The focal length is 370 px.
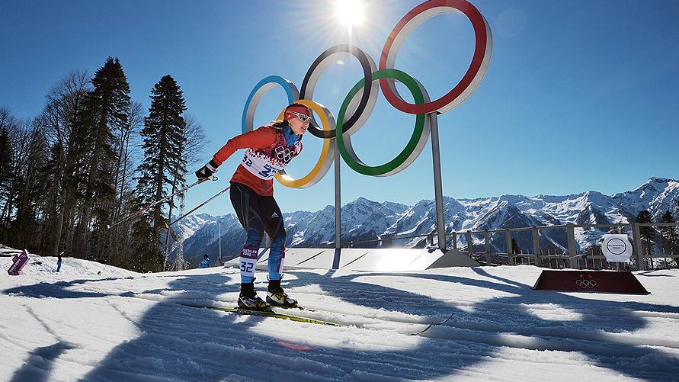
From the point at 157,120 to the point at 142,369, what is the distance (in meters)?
24.1

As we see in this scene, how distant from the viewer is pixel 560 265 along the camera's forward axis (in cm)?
989

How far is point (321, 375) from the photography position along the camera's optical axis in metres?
1.42

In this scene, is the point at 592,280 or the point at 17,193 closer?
the point at 592,280

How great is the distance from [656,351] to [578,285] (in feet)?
9.02

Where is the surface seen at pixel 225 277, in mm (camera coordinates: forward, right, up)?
(5724, -1761, -1345)

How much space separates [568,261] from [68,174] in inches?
901

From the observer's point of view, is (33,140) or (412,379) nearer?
(412,379)

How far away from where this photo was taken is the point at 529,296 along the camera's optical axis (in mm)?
3638

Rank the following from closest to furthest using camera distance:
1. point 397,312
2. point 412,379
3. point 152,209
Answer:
point 412,379 → point 397,312 → point 152,209

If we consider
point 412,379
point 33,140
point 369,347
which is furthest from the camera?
point 33,140

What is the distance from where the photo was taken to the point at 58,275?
6367 mm

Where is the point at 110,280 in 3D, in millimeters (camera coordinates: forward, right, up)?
(5516, -3405, -1324)

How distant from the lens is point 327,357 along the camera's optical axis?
1.65 meters

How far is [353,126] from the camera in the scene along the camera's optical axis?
30.7ft

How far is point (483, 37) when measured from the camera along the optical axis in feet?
23.4

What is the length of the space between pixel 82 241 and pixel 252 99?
51.6 ft

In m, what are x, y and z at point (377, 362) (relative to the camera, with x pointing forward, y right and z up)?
(1.58, 0.16, -0.73)

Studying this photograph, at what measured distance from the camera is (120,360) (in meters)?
1.60

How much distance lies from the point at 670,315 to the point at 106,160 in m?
24.5

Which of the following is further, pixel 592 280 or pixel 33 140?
pixel 33 140

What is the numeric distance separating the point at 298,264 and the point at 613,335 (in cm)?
827

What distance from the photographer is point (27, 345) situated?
5.97 feet
